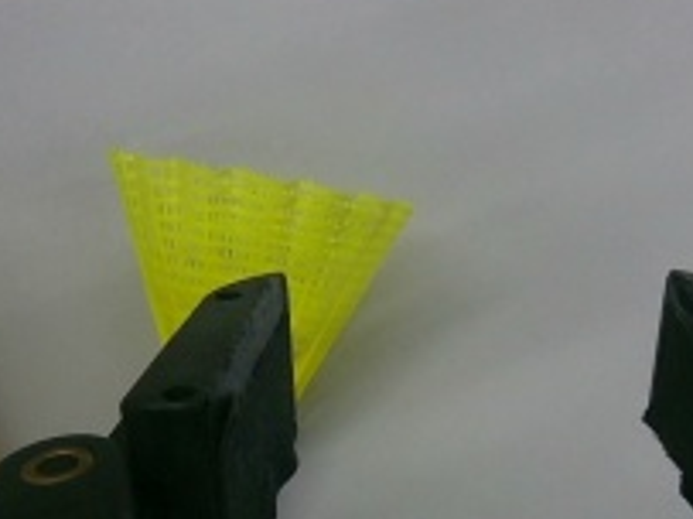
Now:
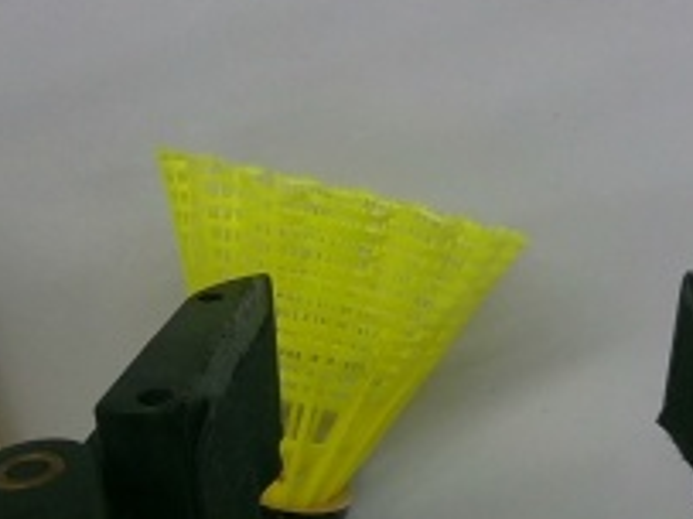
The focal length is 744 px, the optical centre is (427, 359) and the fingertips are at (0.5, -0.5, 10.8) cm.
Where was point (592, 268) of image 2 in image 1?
[475, 236]
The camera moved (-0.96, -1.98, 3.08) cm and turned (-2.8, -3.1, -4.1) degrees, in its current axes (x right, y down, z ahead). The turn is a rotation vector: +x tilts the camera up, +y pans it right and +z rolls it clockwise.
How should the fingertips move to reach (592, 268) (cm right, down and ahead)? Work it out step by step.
Match in image 1: (475, 236)
Lens distortion: small
Corrected for the turn = (475, 236) rotated by (2.8, 3.1, 4.1) degrees = (526, 203)
Parallax in x = 526 - 592 = -66 px
Pixels from centre = 526 - 427 = 99 px
Depth = (focal length * move right - pixels from centre * move ahead) / parallax = (744 * (-0.96) - 99 * 3.08) / (-66) = (-714.24 - 304.92) / (-66) = -1019.16 / (-66) = 15.4 cm
Right of the camera = (x - centre x) * depth / focal length = (592 - 427) * 15.4 / 744 = 3.4 cm
Down from the camera = (y - centre y) * depth / focal length = (268 - 359) * 15.4 / 744 = -1.9 cm
From the fingertips = (right, down, depth) - fingertips = (3.4, -1.9, 15.4) - (0.5, -0.5, 10.8) = (2.9, -1.4, 4.6) cm
Would the fingertips close on that exact spot? no
